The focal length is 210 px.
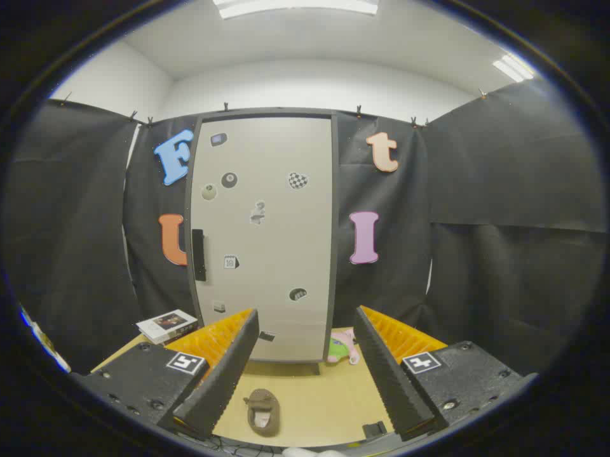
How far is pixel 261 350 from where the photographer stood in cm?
51.7

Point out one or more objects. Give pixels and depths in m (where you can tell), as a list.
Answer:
- counter (327, 400)
- shoe cabinet door (264, 235): 0.495 m

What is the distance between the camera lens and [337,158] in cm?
49.2

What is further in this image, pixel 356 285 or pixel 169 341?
pixel 356 285

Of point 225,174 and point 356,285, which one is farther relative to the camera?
point 356,285

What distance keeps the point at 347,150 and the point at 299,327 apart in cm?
101.7

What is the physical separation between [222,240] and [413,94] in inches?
69.46

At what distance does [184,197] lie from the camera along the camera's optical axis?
0.966 m

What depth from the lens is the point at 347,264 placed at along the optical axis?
1068 millimetres

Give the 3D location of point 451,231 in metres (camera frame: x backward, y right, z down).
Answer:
(-0.928, 0.819, 0.019)

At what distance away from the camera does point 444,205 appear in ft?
3.176

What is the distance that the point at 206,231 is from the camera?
1.602ft

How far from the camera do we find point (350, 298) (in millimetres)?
1086

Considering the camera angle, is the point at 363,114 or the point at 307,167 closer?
the point at 307,167

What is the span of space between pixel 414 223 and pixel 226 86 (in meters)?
1.654

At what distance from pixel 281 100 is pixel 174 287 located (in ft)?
4.630

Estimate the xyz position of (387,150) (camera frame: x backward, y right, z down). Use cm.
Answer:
(-105.6, 48.6, -52.7)

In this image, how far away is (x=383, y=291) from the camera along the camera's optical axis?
1097 millimetres
